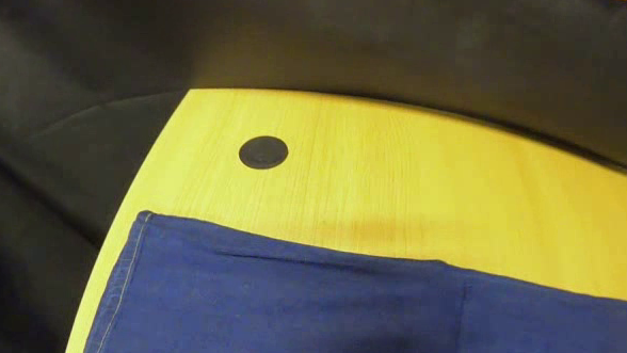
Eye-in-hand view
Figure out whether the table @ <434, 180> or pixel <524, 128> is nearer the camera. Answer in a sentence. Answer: The table @ <434, 180> is closer.
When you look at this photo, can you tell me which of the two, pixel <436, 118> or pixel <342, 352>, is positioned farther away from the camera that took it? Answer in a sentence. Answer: Pixel <436, 118> lies farther out.
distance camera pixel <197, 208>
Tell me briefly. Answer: Approximately 29.1 cm.
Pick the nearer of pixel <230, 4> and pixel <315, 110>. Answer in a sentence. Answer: Pixel <230, 4> is the nearer one.
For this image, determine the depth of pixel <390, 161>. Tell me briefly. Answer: 33.5 cm.
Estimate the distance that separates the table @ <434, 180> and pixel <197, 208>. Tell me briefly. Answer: Just about 22.5 cm.
